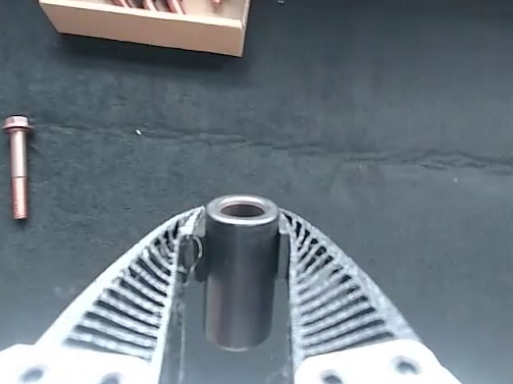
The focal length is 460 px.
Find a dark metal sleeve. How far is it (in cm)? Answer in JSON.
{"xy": [242, 269], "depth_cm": 11.9}
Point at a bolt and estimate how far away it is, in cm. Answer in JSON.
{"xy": [16, 166], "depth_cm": 33.8}
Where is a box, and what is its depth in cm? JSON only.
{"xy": [134, 21], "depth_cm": 35.7}
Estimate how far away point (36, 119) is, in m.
0.368
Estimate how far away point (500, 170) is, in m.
0.364
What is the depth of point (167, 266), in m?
0.103
